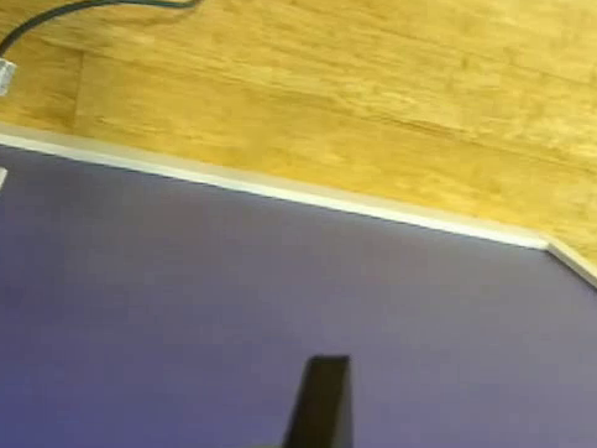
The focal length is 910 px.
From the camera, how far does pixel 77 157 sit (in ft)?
4.294

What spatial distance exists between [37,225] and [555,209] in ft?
2.968

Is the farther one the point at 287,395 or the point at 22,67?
the point at 22,67

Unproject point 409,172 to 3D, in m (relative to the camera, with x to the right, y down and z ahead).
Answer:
(0.182, -0.083, 1.476)

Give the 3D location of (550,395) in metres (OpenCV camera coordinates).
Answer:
(0.245, 0.166, 0.850)

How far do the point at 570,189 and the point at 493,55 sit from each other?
281 millimetres

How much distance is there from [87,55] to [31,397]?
0.782 m

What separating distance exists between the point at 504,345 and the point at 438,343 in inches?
3.61

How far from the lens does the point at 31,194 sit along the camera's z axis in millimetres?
1097

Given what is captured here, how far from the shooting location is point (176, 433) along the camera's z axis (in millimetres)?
638

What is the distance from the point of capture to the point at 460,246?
137.0cm

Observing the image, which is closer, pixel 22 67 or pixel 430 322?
pixel 430 322

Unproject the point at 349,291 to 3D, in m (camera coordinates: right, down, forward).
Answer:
(0.058, 0.076, 1.024)

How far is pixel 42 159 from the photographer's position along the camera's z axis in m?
1.264

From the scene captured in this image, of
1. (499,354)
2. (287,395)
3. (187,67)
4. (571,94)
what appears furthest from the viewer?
(571,94)

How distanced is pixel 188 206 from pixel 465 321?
0.402 metres

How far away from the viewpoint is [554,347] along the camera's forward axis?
3.275ft

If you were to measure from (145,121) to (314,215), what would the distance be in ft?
0.923

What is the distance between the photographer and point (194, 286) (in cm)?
93.0

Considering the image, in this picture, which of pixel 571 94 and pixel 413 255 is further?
pixel 571 94

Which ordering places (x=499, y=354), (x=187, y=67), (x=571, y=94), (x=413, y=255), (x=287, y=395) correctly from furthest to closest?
(x=571, y=94) → (x=187, y=67) → (x=413, y=255) → (x=499, y=354) → (x=287, y=395)

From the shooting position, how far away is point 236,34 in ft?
4.469

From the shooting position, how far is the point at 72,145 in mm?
1334
